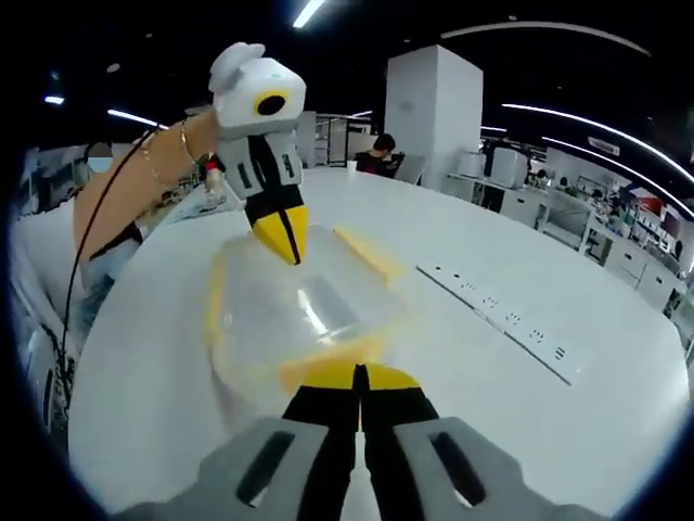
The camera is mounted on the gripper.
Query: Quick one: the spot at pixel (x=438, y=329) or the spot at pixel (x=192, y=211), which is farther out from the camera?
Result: The spot at pixel (x=192, y=211).
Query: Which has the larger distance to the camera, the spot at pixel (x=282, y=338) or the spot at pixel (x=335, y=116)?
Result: The spot at pixel (x=335, y=116).
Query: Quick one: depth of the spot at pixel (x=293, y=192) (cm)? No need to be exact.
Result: 20 cm.
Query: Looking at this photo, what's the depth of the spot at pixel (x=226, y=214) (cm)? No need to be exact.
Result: 63 cm.
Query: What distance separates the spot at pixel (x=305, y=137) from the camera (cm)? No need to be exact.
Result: 512 cm.
